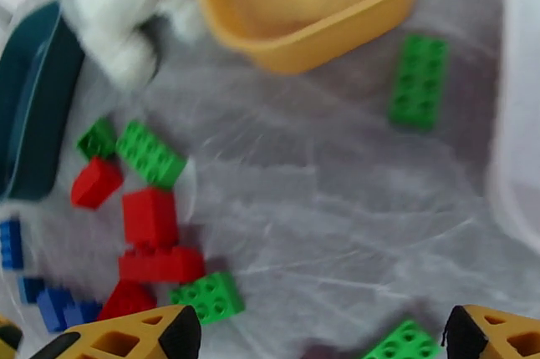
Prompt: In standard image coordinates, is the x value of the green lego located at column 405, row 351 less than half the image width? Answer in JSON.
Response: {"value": "no"}

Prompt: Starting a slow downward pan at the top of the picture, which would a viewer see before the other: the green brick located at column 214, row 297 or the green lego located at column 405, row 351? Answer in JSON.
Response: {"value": "the green brick"}

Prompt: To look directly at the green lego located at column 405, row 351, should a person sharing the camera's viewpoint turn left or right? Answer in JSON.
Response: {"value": "right"}

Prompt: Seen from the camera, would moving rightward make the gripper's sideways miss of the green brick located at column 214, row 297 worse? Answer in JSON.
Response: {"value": "yes"}

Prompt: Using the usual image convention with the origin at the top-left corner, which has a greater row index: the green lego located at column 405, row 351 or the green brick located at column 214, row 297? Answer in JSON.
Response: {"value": "the green lego"}

